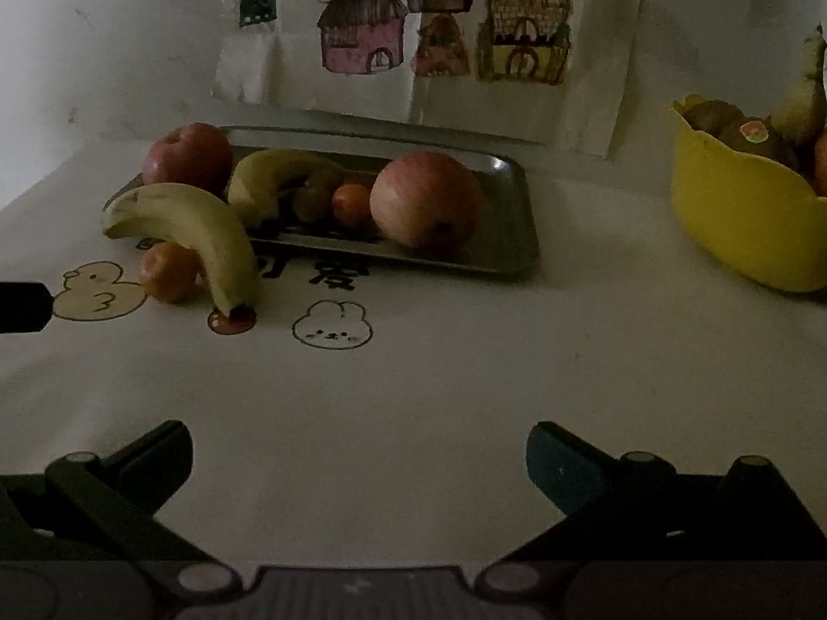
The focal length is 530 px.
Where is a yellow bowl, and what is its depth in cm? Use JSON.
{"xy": [748, 209], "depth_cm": 27.8}
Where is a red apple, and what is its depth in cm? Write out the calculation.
Pixel: (426, 199)
Edge pixels: (372, 189), (479, 212)
Span in the image = √((479 − 372)² + (212 − 189)²) = 109 px
Real span ≈ 6.6 cm
Distance from the camera = focal length × real span / span in the image = 530 × 6.6 / 109 = 32.1 cm
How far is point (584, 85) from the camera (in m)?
0.410
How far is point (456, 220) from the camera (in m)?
0.300
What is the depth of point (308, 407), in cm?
22.7
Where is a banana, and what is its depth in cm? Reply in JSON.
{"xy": [191, 216], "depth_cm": 28.9}
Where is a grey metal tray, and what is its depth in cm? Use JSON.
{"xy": [504, 245], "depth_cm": 33.9}
